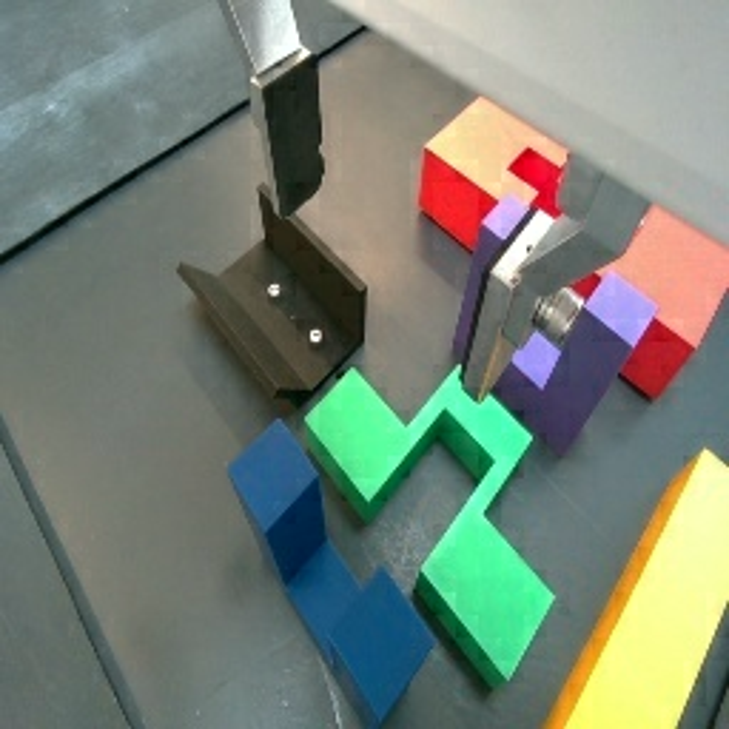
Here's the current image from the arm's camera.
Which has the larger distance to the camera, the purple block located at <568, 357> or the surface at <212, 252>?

surface at <212, 252>

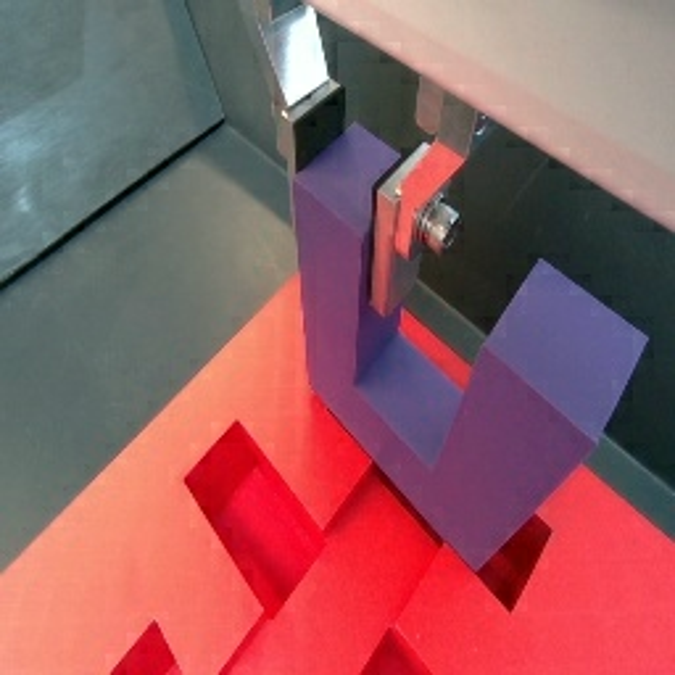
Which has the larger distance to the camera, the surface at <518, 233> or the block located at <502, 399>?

surface at <518, 233>

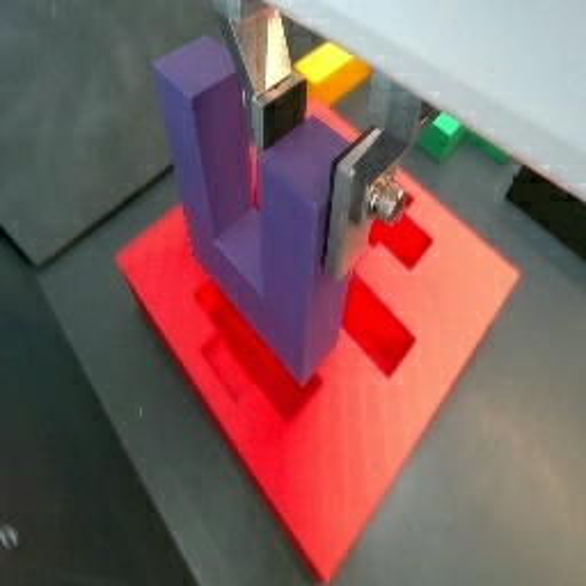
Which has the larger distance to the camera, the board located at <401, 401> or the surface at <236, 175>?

board located at <401, 401>

